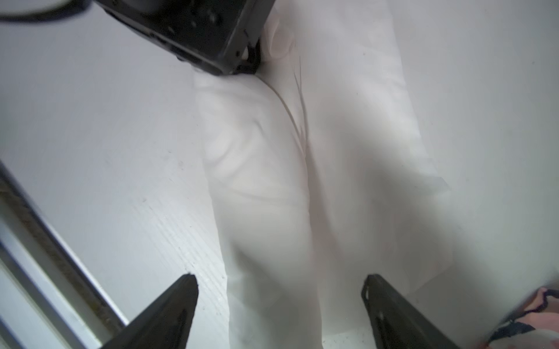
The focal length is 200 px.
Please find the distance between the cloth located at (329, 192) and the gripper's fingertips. 121 mm
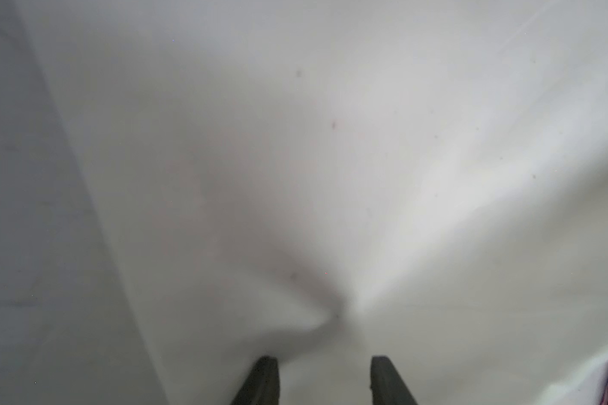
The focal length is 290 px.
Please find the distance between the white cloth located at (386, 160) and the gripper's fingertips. 69 mm
